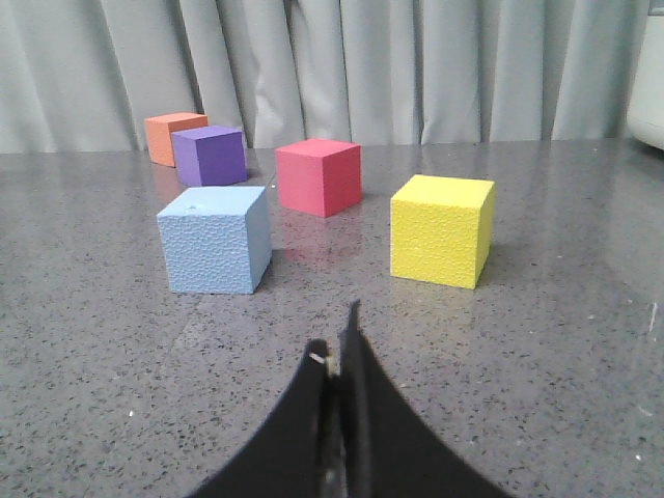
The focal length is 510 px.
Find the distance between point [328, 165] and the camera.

47.4cm

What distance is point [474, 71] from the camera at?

71.4cm

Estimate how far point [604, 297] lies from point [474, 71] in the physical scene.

46.8cm

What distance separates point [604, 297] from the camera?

33.2cm

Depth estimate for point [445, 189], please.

36.1cm

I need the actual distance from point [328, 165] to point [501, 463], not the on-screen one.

31.4cm

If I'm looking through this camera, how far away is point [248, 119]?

77.8cm

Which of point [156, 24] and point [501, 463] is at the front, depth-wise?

point [501, 463]

